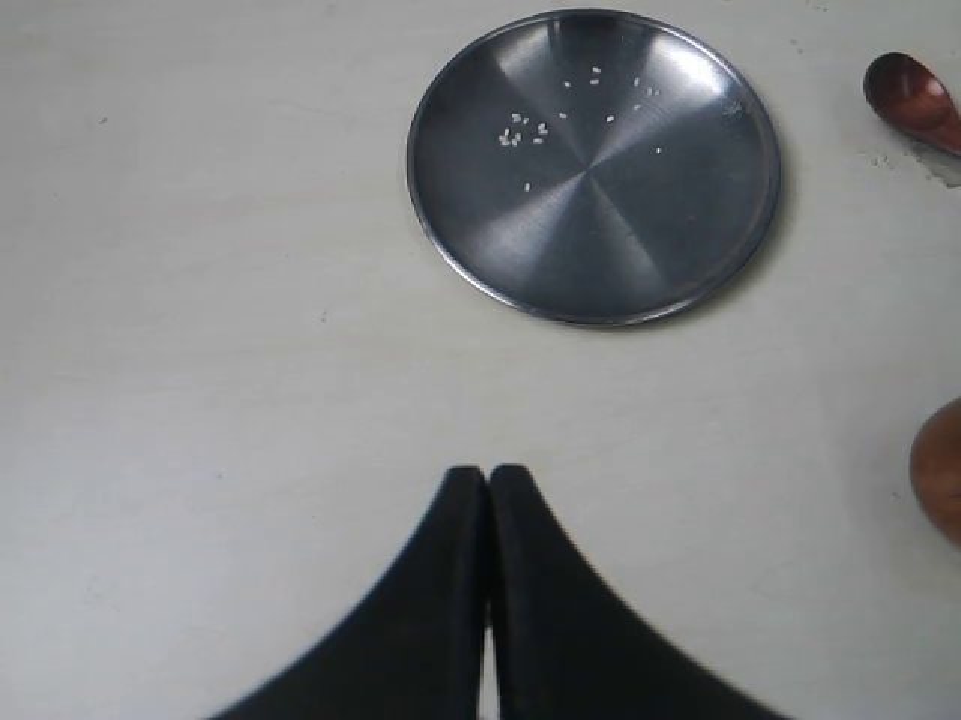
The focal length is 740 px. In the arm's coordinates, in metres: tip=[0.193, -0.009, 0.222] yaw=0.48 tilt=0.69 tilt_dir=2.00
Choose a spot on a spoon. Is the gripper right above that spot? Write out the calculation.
Spoon: pixel (909, 98)
Where the gripper would land: (461, 559)
Error right in the image ≈ 0.256 m
Error up in the image ≈ 0.255 m
Image right, in the arm's axes = (cos(yaw), sin(yaw)) = (cos(0.48), sin(0.48)) = (0.887, 0.462)
Image up, in the arm's axes = (-sin(yaw), cos(yaw)) = (-0.462, 0.887)
Move = error right * image right + error up * image up = 0.256 * (0.887, 0.462) + 0.255 * (-0.462, 0.887) = (0.109, 0.344) m
Target = tip + move = (0.193, -0.009) + (0.109, 0.344) = (0.302, 0.335) m
Distance to move = sqrt(0.109^2 + 0.344^2) = 0.361 m
Lined up (within 0.02 m)? 0.361 >= 0.02, so no
